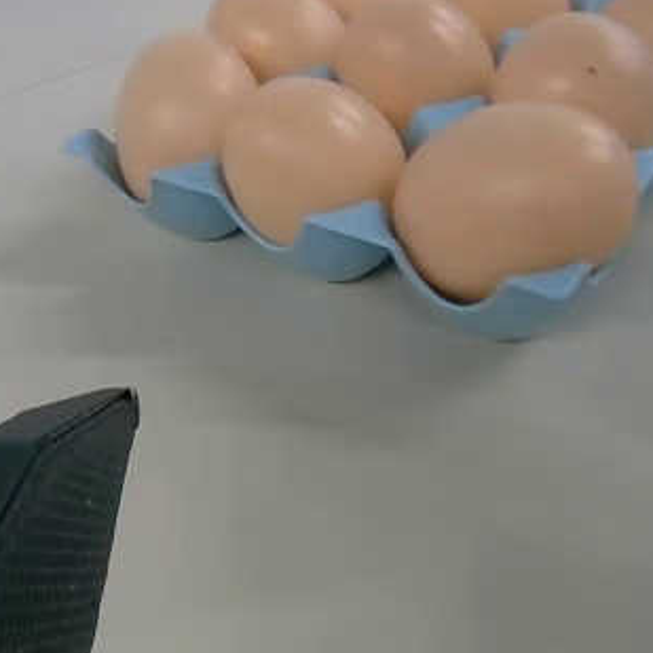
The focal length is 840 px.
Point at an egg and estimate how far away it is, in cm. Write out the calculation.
Location: (189, 81)
Edge pixels: (131, 189), (215, 37)
Size in the image = sqrt((215 - 131)^2 + (189 - 37)^2) = 174 px
True size ≈ 4.6 cm
Distance = focal length * true size / size in the image = 840 * 4.6 / 174 = 22.2 cm
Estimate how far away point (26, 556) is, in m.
0.069
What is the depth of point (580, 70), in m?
0.198
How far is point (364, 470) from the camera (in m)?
0.171
